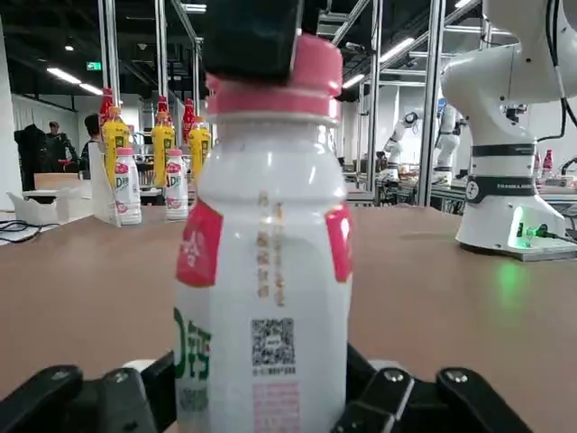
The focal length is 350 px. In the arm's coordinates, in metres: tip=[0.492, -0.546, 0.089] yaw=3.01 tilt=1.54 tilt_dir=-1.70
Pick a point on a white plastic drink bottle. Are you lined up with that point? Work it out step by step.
White plastic drink bottle: at (263, 268)
Going straight down, the gripper lands: below the image
Offset right in the image ≈ 0.002 m
Offset up in the image ≈ -0.057 m, ignoring height (the point only appears above the landing spot because of the viewpoint)
Image right, in the arm's axes = (cos(yaw), sin(yaw)) = (cos(3.01), sin(3.01)) = (-0.991, 0.131)
Image up, in the arm's axes = (-sin(yaw), cos(yaw)) = (-0.131, -0.991)
Move = offset right × image right + offset up × image up = 0.002 × (-0.991, 0.131) + (-0.057) × (-0.131, -0.991) = (0.005, 0.057) m
New position = tip + move = (0.492, -0.546) + (0.005, 0.057) = (0.497, -0.489) m
Length of the move = √(0.005² + 0.057²) = 0.057 m
Lined up (within 0.02 m)? 0.057 ≥ 0.02, so no
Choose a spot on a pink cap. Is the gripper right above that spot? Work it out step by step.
Pink cap: at (315, 80)
Going straight down, the gripper lands: below the image
Offset right in the image ≈ 0.016 m
Offset up in the image ≈ -0.043 m, ignoring height (the point only appears above the landing spot because of the viewpoint)
Image right, in the arm's axes = (cos(yaw), sin(yaw)) = (cos(3.01), sin(3.01)) = (-0.991, 0.131)
Image up, in the arm's axes = (-sin(yaw), cos(yaw)) = (-0.131, -0.991)
Move = offset right × image right + offset up × image up = 0.016 × (-0.991, 0.131) + (-0.043) × (-0.131, -0.991) = (-0.010, 0.045) m
New position = tip + move = (0.492, -0.546) + (-0.010, 0.045) = (0.482, -0.501) m
Length of the move = √((-0.010)² + 0.045²) = 0.046 m
Lined up (within 0.02 m)? 0.046 ≥ 0.02, so no
